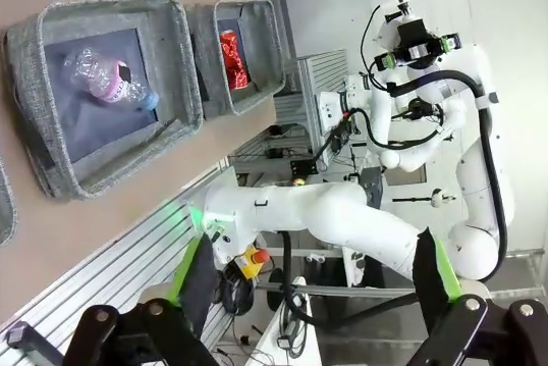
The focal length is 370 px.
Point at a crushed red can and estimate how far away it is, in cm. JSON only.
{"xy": [239, 77], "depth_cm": 75.7}
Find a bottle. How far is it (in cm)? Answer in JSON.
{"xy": [97, 74], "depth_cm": 41.5}
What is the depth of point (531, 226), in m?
3.303
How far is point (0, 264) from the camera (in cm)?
30.8
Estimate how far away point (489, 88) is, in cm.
68.5
